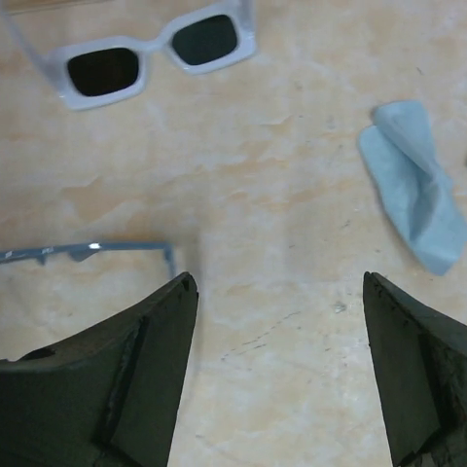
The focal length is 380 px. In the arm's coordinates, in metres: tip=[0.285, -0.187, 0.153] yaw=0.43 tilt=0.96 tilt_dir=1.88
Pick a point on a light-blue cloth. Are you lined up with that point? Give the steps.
Light-blue cloth: at (397, 148)
Going straight down, the gripper lands at: (252, 274)
Error right in the picture ≈ 0.117 m
Error up in the picture ≈ 0.101 m
Picture right, in the arm's axes = (cos(yaw), sin(yaw)) = (cos(0.43), sin(0.43)) = (0.909, 0.417)
Picture up, in the arm's axes = (-sin(yaw), cos(yaw)) = (-0.417, 0.909)
Move = error right × picture right + error up × picture up = 0.117 × (0.909, 0.417) + 0.101 × (-0.417, 0.909) = (0.064, 0.141) m
New position = tip + move = (0.285, -0.187) + (0.064, 0.141) = (0.349, -0.046) m
Length of the move = √(0.064² + 0.141²) = 0.155 m
Lined up (within 0.02 m)? 0.155 ≥ 0.02, so no
